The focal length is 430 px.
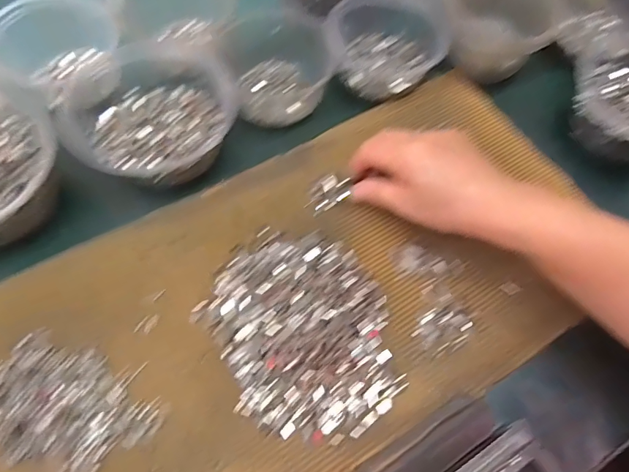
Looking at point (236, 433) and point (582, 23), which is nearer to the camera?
point (236, 433)

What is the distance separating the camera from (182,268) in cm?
35.5

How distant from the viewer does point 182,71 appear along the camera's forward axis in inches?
16.88

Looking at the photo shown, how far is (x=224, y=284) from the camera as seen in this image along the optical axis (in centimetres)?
34.0

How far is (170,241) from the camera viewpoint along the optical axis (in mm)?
364

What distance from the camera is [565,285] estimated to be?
0.304 meters

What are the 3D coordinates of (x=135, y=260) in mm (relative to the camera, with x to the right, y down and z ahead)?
(-144, 20, 353)

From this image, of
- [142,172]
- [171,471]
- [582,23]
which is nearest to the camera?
[171,471]

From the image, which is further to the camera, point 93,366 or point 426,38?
point 426,38

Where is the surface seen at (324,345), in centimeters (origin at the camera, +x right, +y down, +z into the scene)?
(0.7, 8.0, 31.5)

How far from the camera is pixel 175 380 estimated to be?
0.312 m

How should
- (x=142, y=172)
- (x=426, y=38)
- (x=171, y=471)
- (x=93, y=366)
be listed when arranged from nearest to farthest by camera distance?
(x=171, y=471) < (x=93, y=366) < (x=142, y=172) < (x=426, y=38)

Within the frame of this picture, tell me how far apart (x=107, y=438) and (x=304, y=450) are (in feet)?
0.434

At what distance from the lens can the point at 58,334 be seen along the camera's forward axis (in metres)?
0.326

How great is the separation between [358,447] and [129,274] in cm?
21.8

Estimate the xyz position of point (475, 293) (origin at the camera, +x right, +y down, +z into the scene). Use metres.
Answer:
(0.130, 0.046, 0.345)

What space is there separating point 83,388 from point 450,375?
0.262 m

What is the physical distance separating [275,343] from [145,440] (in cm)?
10.6

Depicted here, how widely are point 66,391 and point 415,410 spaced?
0.799ft

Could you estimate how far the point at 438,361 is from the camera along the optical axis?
0.320 meters

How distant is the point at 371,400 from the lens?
0.305 meters

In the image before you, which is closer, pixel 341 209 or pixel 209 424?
pixel 209 424

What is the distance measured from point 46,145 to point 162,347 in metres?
0.181
